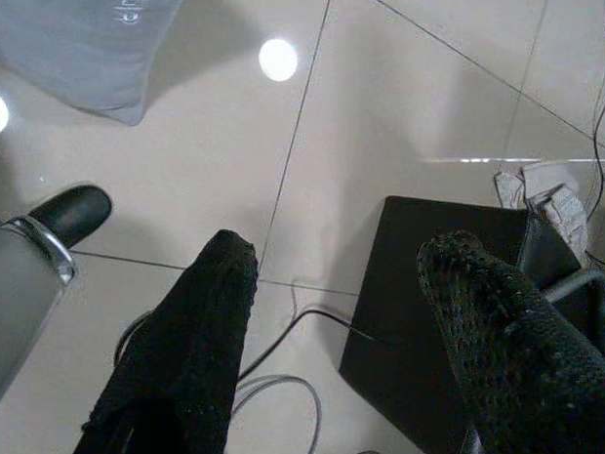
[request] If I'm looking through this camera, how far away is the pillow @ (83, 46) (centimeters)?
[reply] The camera is 41.3 centimeters from the pillow @ (83, 46).
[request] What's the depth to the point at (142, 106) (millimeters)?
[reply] About 585 millimeters.
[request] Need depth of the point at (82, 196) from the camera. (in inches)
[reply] Roughly 23.2 inches from the viewpoint.
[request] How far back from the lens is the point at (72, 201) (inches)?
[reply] It's roughly 22.9 inches from the lens.
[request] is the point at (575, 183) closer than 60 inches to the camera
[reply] yes
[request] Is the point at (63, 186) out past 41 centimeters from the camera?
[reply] yes
